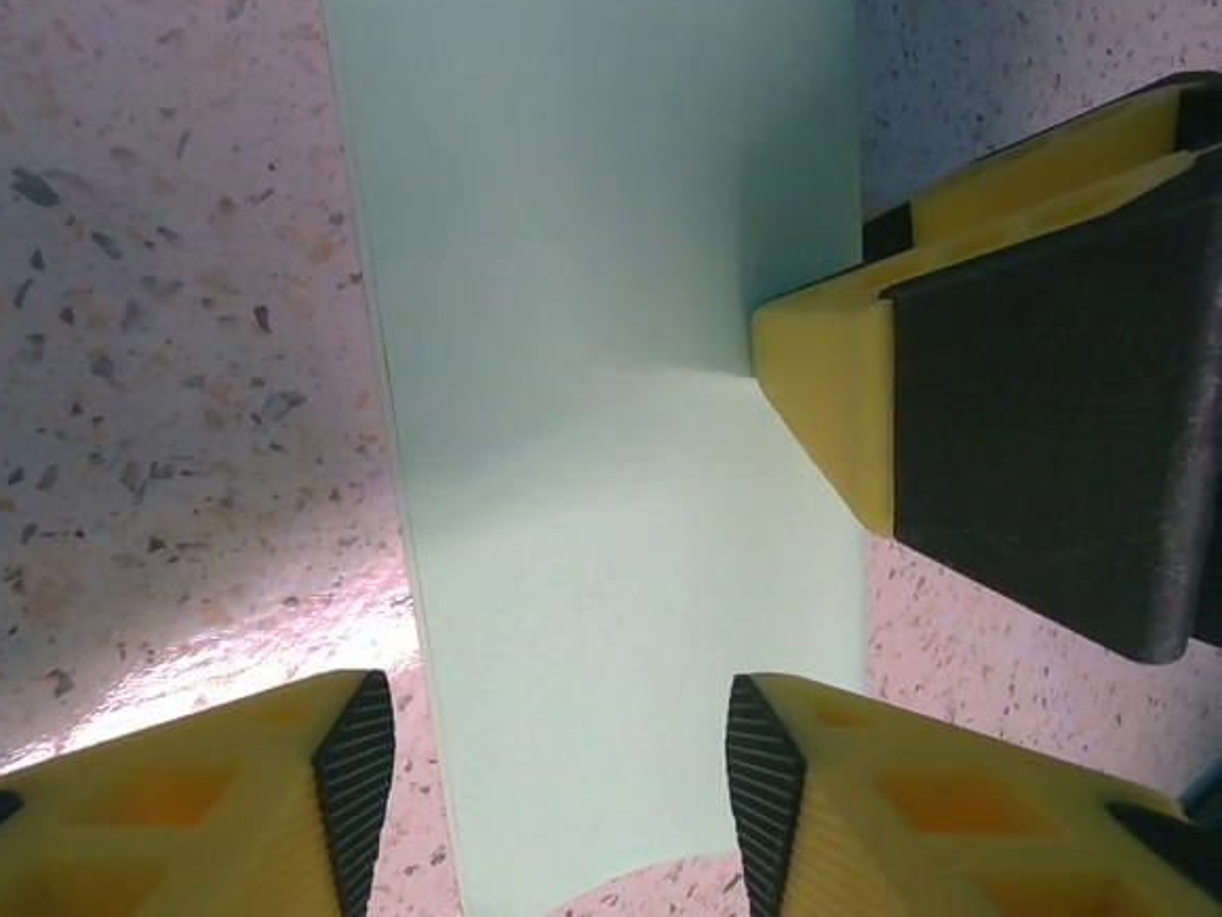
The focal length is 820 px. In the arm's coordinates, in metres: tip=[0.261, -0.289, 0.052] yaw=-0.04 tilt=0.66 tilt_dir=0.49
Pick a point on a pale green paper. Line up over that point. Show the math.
Pale green paper: at (601, 127)
Going straight down, the gripper lands at: (410, 595)
Error right in the image ≈ 0.035 m
Error up in the image ≈ 0.072 m
Image right, in the arm's axes = (cos(yaw), sin(yaw)) = (cos(-0.04), sin(-0.04)) = (0.999, -0.040)
Image up, in the arm's axes = (-sin(yaw), cos(yaw)) = (0.040, 0.999)
Move = error right * image right + error up * image up = 0.035 * (0.999, -0.040) + 0.072 * (0.040, 0.999) = (0.038, 0.071) m
Goal = tip + move = (0.261, -0.289) + (0.038, 0.071) = (0.299, -0.218) m
Distance to move = sqrt(0.038^2 + 0.071^2) = 0.081 m
Already lined up (within 0.02 m)? 0.081 >= 0.02, so no
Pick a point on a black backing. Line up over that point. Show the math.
Black backing: at (1060, 357)
Going straight down, the gripper lands at: (410, 595)
Error right in the image ≈ 0.052 m
Error up in the image ≈ 0.039 m
Image right, in the arm's axes = (cos(yaw), sin(yaw)) = (cos(-0.04), sin(-0.04)) = (0.999, -0.040)
Image up, in the arm's axes = (-sin(yaw), cos(yaw)) = (0.040, 0.999)
Move = error right * image right + error up * image up = 0.052 * (0.999, -0.040) + 0.039 * (0.040, 0.999) = (0.054, 0.037) m
Goal = tip + move = (0.261, -0.289) + (0.054, 0.037) = (0.315, -0.252) m
Distance to move = sqrt(0.054^2 + 0.037^2) = 0.065 m
Already lined up (within 0.02 m)? 0.065 >= 0.02, so no
